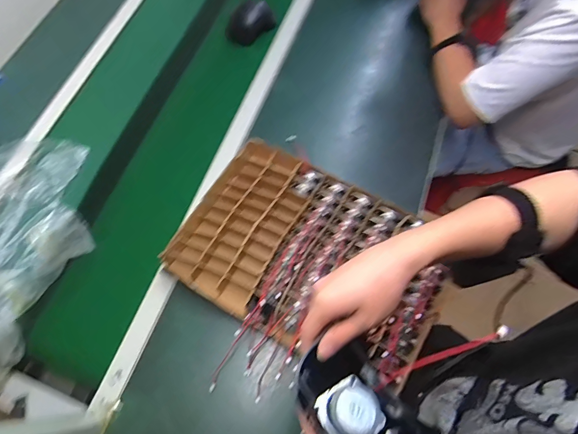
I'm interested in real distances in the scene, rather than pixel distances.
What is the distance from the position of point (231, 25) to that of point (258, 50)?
102 millimetres

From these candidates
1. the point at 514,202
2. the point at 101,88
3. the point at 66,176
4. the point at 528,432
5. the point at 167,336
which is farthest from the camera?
the point at 101,88

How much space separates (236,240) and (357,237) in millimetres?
219

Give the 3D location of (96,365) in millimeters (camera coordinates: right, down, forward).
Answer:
(-448, 345, 772)

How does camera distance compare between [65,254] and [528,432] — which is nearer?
[528,432]

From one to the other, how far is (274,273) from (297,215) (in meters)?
0.120

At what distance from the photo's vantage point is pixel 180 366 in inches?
23.80

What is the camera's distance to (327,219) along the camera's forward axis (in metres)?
0.685

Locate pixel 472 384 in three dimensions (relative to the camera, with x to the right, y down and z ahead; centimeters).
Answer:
(21.2, 19.6, 42.5)

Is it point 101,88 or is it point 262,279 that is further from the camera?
point 101,88

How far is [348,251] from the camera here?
642 millimetres

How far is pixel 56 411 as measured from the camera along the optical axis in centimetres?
60.6

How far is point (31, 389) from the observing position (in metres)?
0.622

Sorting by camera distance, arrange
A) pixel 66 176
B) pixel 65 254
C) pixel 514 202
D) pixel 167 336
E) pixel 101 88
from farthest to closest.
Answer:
pixel 101 88 > pixel 66 176 > pixel 65 254 > pixel 167 336 > pixel 514 202

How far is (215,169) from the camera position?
79.7cm

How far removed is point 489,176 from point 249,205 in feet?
2.495

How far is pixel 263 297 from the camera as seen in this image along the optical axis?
59.9cm

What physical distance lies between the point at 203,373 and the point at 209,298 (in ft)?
0.455

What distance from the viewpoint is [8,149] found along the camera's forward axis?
0.722 meters

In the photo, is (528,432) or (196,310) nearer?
(528,432)

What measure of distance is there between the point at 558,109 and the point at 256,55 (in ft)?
2.460

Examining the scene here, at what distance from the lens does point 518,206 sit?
0.354 metres

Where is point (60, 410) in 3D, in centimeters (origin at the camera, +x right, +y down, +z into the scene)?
(-42.9, 36.3, 61.1)
